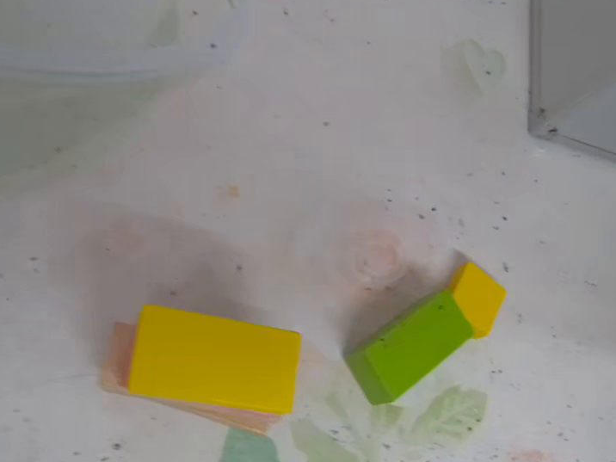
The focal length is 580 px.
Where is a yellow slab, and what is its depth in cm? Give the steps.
Location: (202, 359)
Edge pixels: (135, 347), (295, 376)
Apparent span = sqrt((295 - 135)^2 + (376 - 347)^2) = 163 px
True span ≈ 5.9 cm
Distance = focal length * true span / apparent span = 580 * 5.9 / 163 = 21.0 cm
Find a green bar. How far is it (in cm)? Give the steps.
Location: (391, 362)
Edge pixels: (393, 322), (428, 373)
Apparent span = sqrt((428 - 393)^2 + (373 - 322)^2) = 62 px
True span ≈ 3.1 cm
Distance = focal length * true span / apparent span = 580 * 3.1 / 62 = 29.0 cm
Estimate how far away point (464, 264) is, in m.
0.354
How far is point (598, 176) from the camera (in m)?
0.409
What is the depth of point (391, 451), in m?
0.314
